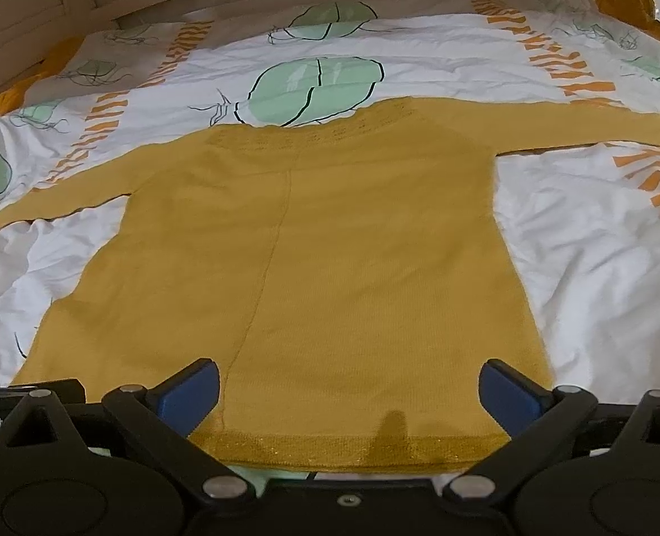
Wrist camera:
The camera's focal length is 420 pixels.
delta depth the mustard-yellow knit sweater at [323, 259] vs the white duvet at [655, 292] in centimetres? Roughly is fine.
The mustard-yellow knit sweater at [323, 259] is 11 centimetres farther back.
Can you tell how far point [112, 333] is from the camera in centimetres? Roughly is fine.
29 centimetres from the camera.
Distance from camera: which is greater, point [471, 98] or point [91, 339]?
I think point [471, 98].
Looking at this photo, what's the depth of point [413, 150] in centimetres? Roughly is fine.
I'd say 41 centimetres.
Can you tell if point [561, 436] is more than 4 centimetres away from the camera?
yes
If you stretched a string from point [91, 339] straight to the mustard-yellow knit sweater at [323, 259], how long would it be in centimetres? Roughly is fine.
19 centimetres
